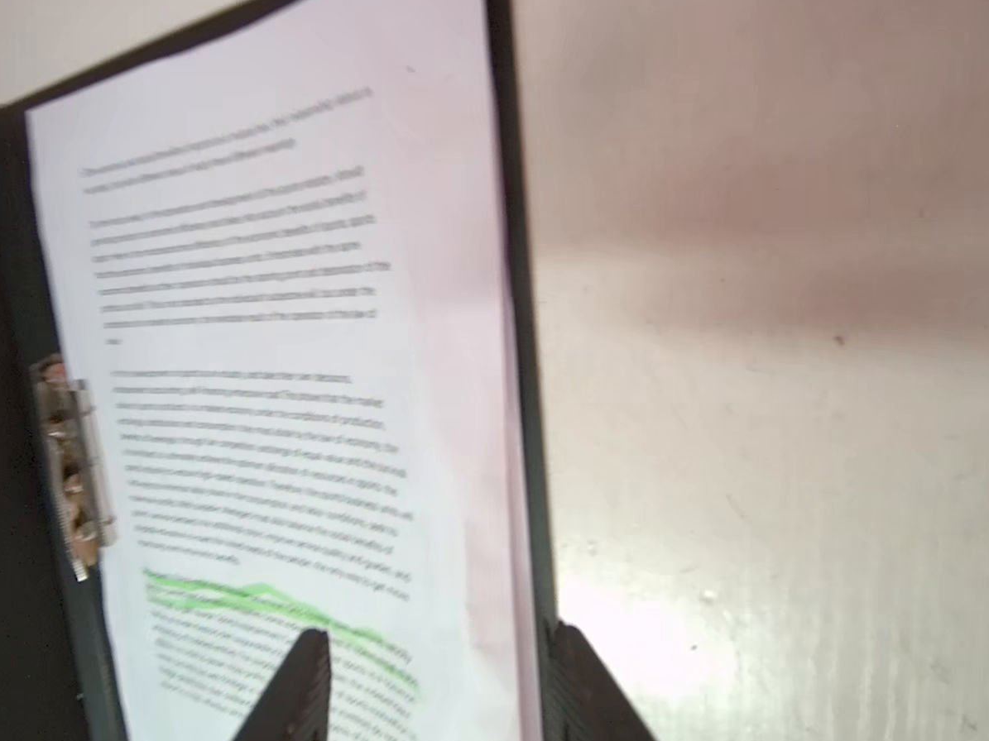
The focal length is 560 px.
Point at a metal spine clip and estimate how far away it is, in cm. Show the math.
Location: (66, 410)
Endpoints: (56, 355), (91, 567)
Apparent span = √((91 − 56)² + (567 − 355)²) = 215 px
Real span ≈ 9.7 cm
Distance = focal length × real span / apparent span = 560 × 9.7 / 215 = 25.3 cm
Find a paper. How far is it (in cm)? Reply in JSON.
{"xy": [271, 210], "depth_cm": 18.6}
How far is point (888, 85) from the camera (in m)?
0.112
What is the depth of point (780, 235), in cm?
12.4
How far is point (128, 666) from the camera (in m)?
0.271
